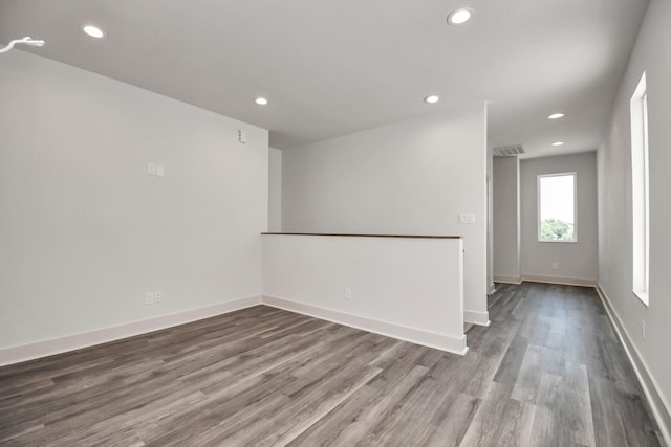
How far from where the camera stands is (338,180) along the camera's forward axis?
15.8ft

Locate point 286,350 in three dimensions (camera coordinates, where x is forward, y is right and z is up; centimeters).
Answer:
(270, -43, -113)

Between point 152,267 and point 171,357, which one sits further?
point 152,267

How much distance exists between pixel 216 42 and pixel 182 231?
2045 millimetres

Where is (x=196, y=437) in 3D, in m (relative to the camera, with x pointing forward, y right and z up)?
(1.57, -0.72, -1.10)

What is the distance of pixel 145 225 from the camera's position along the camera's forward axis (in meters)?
3.17

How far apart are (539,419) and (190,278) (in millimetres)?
3411

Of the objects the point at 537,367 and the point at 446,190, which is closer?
the point at 537,367

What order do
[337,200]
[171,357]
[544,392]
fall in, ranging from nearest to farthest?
[544,392] → [171,357] → [337,200]

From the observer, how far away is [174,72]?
9.27 ft

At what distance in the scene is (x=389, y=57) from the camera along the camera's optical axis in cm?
257

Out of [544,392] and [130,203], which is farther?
[130,203]

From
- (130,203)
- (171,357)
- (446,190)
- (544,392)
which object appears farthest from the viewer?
(446,190)

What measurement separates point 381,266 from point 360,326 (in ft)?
2.32

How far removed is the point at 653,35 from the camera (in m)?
1.88

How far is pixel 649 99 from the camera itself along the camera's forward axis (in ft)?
6.50

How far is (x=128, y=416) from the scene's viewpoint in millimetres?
1753

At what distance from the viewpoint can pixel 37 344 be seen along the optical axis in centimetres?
251

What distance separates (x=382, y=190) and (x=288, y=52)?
2281 mm

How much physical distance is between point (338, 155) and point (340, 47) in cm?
243

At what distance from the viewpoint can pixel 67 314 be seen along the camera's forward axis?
2.68 m

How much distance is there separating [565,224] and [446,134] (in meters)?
4.23

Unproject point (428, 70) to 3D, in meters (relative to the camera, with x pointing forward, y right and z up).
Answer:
(2.77, 0.84, 1.39)
